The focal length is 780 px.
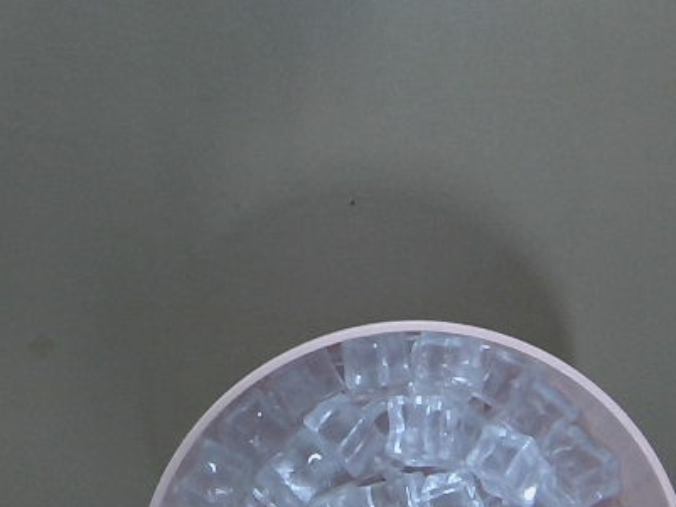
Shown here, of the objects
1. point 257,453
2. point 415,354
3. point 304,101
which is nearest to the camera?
point 415,354

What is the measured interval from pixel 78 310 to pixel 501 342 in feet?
0.658

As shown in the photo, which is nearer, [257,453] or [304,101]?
[257,453]

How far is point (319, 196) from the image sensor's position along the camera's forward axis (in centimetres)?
36.3

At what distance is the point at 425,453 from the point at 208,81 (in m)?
0.191

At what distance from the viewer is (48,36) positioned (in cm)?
35.3

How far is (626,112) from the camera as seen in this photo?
0.364 m

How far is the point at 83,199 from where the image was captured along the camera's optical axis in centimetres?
36.0

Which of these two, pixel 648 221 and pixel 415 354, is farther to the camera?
pixel 648 221

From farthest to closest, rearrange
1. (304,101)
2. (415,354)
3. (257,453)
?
(304,101) > (257,453) > (415,354)

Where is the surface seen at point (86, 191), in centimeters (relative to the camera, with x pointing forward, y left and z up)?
(36.0, 11.7, 2.9)

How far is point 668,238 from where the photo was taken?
0.370 meters

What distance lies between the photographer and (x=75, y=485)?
0.371m

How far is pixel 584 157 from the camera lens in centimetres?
36.6

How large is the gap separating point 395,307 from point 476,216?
0.057 m

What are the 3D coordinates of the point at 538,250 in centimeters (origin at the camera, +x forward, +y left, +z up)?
(36.8, -9.4, 0.2)

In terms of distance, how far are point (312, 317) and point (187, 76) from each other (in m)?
0.126

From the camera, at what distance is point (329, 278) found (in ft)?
1.203

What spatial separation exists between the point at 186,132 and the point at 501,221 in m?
0.153

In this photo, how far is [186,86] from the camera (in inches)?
14.06

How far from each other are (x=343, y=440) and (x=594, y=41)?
0.700ft

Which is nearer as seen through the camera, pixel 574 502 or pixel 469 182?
pixel 574 502

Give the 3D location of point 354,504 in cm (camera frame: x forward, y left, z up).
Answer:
(31.3, -0.7, -10.0)
